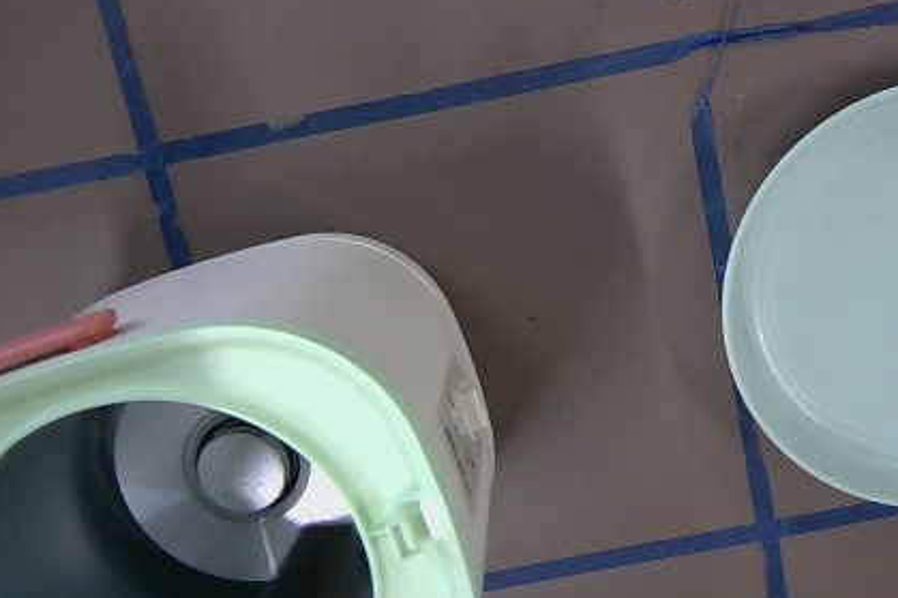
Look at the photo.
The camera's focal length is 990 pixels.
Question: Tell me how far the end effector's fingertips are from the small white latch near (410, 528). In metres, please. Reply in plain English.
Answer: Distance from the fingertips to the small white latch near (410, 528): 0.160 m.

